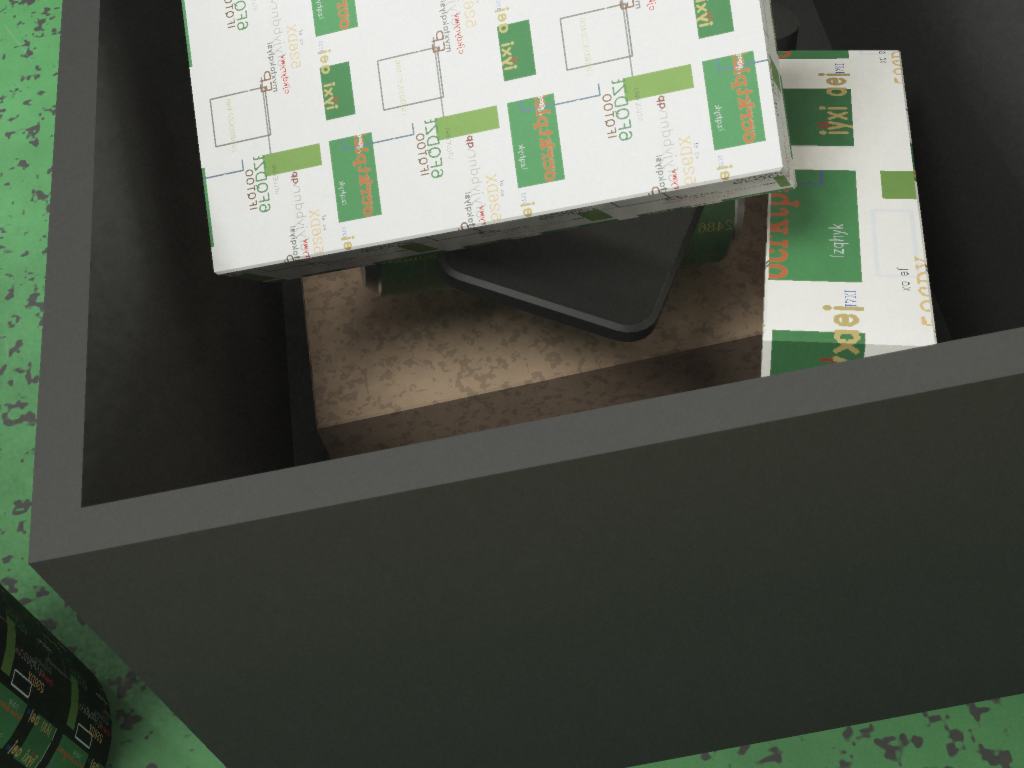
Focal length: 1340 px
[request] Looking at this photo, what's the depth of the box at pixel 845,218? Say it as you would aloud.
[reply] forty-one centimetres
[request] Estimate, in the real 3D scene, the distance from point 417,259 to the box at pixel 845,218. Say it as you would aloud.
[reply] fourteen centimetres
[request] Measure the straight-line distance from point 959,661 to point 1015,187. Say it as you would aloud.
[reply] sixteen centimetres
[request] How far does the camera sit from point 972,758? Say it as you would aloud.
[reply] forty-six centimetres
